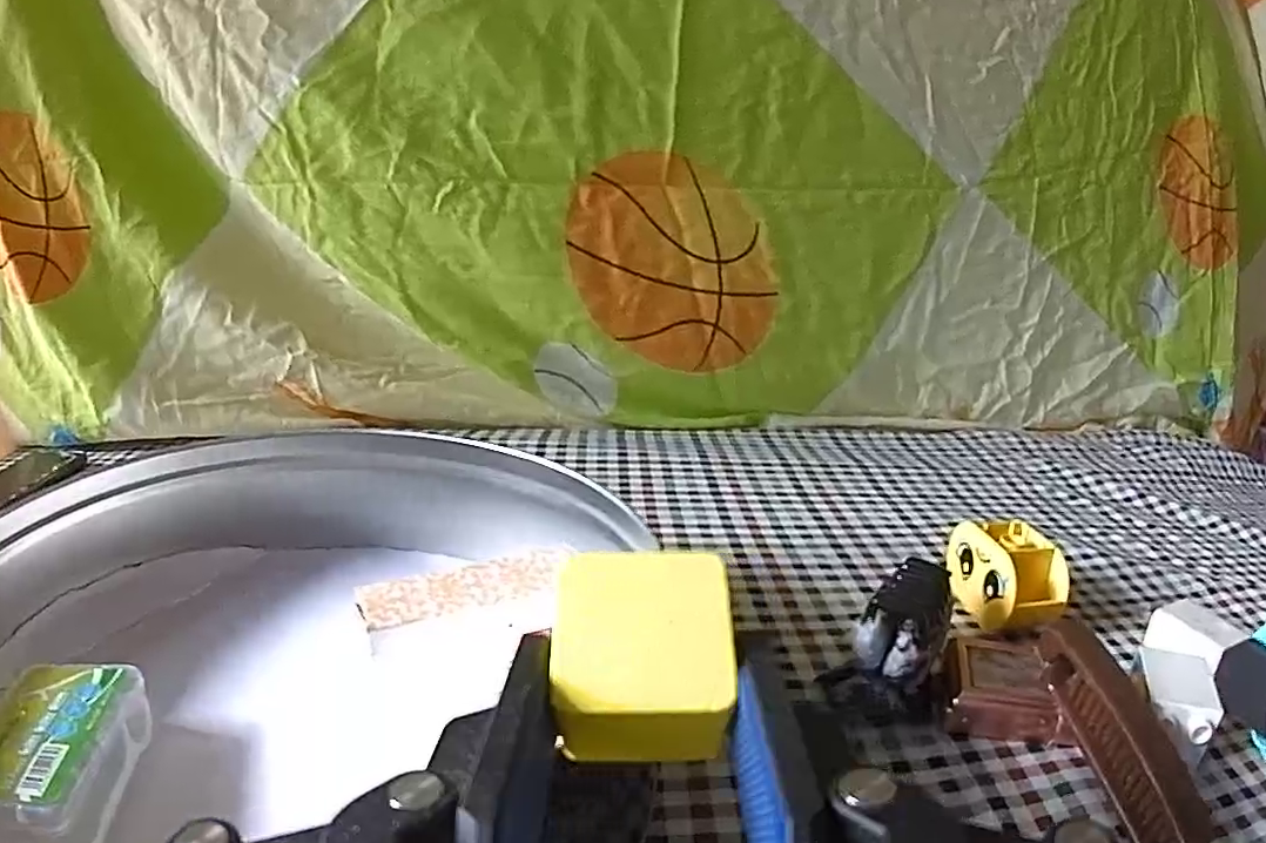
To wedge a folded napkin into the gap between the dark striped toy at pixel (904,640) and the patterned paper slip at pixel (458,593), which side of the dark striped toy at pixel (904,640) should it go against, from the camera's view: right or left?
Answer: left
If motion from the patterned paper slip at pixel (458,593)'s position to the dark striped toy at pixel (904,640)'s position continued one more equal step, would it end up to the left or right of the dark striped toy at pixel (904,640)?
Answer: right
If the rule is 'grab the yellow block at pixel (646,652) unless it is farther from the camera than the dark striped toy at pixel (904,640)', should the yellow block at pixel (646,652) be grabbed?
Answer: yes
